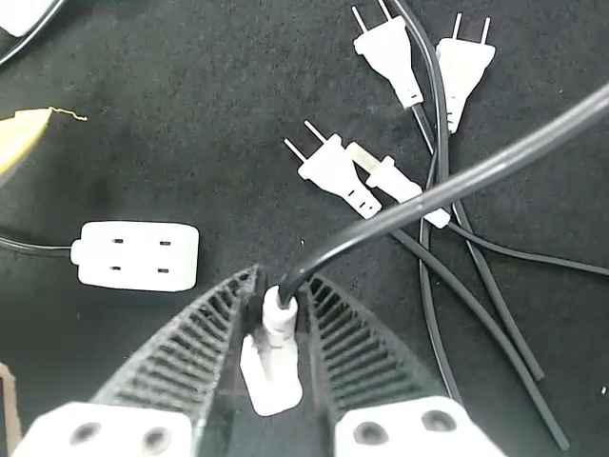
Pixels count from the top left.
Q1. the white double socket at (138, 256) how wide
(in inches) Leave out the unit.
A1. 1.1

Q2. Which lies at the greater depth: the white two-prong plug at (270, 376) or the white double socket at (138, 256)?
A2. white double socket

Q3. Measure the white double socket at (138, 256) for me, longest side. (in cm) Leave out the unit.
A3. 5.5

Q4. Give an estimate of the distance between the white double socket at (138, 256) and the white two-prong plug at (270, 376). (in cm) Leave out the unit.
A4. 8.8

